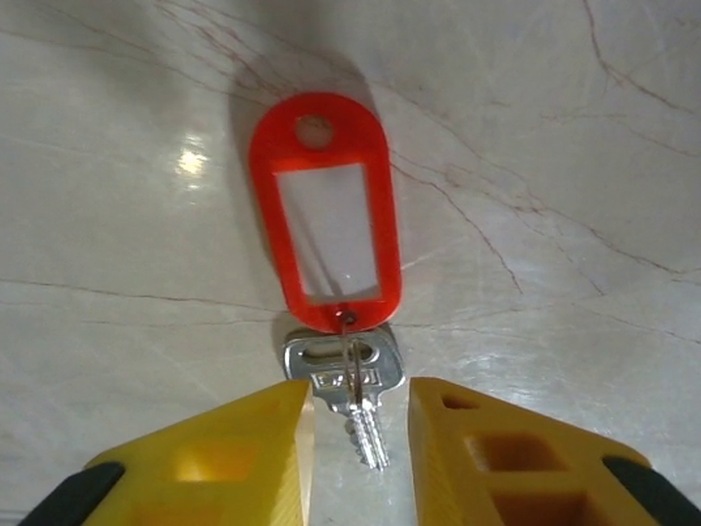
Where does the red plastic tag at (326, 212) lie vertically with respect to the gripper's line of approach, according to the wrist camera? Measure in cm. A rough figure will do.
3 up
how far ahead of the gripper tips is the red plastic tag at (326, 212) along its axis
Measure in cm. A rough figure will do. Number only.
1
Tell me how far into the scene the keys at (343, 372) sits, measured from the camera. Measure in cm. A rough figure will do. Number only.
11
